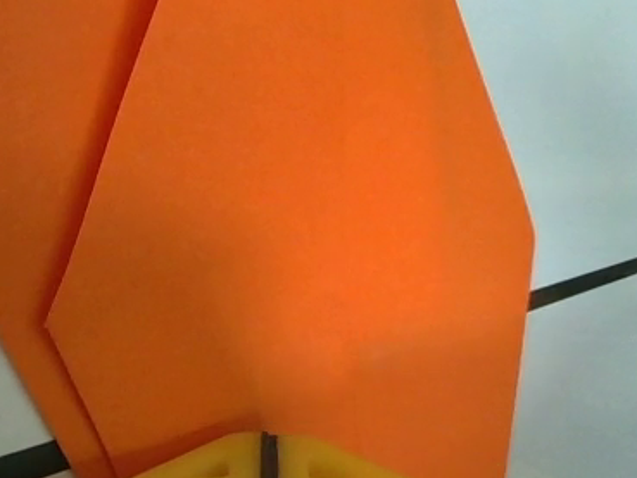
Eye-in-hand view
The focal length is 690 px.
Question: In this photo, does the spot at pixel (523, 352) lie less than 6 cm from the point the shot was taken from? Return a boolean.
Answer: False

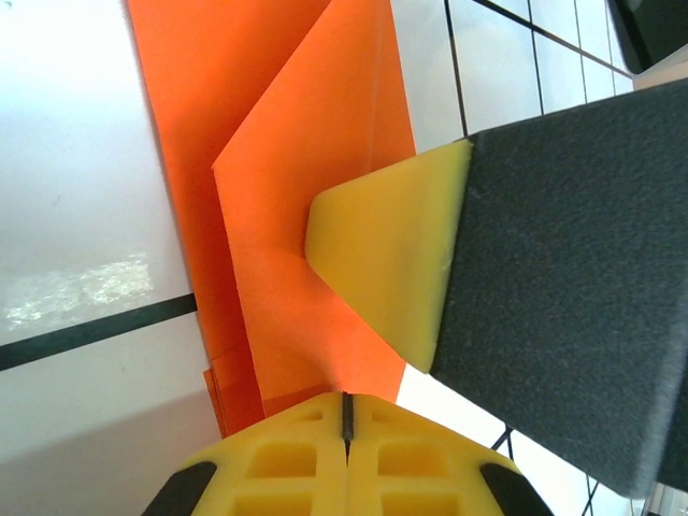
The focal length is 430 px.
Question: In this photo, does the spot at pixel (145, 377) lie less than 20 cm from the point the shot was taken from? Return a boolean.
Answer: True

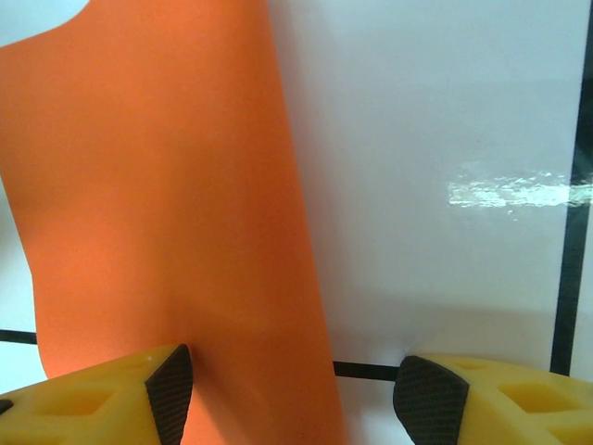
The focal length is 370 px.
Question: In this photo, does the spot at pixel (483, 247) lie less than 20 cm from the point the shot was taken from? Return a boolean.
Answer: True

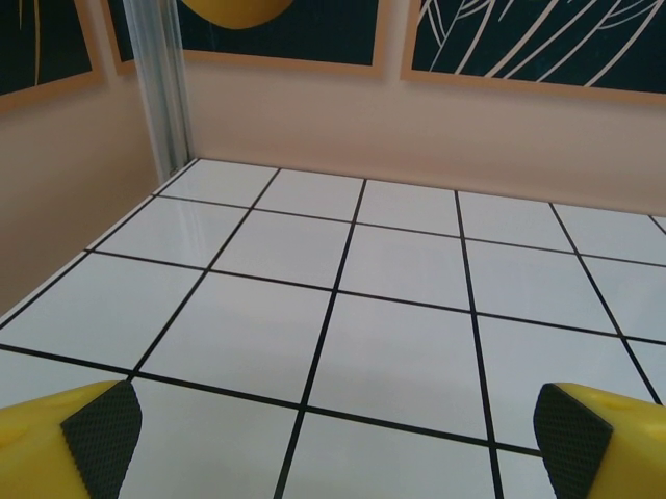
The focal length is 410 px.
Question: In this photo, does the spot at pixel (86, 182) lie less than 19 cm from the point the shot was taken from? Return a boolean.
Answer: False

